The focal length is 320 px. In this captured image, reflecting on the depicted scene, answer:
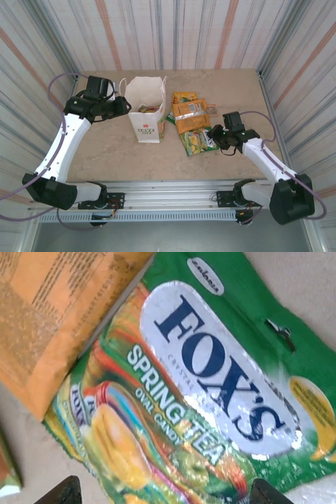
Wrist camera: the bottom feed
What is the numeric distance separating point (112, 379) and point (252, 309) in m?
0.083

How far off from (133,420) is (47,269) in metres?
0.095

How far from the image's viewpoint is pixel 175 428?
0.162m

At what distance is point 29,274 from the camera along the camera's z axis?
18.0cm

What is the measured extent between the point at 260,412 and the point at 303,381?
0.022 metres

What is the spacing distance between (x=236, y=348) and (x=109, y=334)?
0.074 metres

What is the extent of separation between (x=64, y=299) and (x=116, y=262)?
0.037 metres

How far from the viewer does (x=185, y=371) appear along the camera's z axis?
0.153 meters

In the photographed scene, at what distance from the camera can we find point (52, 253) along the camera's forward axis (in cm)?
17.2

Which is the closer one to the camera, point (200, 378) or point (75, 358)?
point (200, 378)

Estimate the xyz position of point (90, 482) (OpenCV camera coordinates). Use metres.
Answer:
(-0.061, 0.082, 0.249)

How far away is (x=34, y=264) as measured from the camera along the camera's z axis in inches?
6.96

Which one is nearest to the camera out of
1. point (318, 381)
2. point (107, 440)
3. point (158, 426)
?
point (318, 381)

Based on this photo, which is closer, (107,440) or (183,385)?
(183,385)

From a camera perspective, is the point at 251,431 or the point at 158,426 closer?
the point at 251,431

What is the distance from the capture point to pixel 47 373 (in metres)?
0.211

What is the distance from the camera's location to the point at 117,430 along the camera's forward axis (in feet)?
0.597

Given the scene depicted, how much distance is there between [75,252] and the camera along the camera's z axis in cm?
17.0

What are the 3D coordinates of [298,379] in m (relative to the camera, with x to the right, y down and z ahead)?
(0.055, 0.001, 0.137)

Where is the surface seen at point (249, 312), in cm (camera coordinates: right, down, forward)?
(3.7, -3.0, 14.7)

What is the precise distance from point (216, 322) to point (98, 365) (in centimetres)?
7.5

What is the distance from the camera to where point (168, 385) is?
158 millimetres

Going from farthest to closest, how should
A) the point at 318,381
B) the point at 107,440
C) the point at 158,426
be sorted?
the point at 107,440, the point at 158,426, the point at 318,381
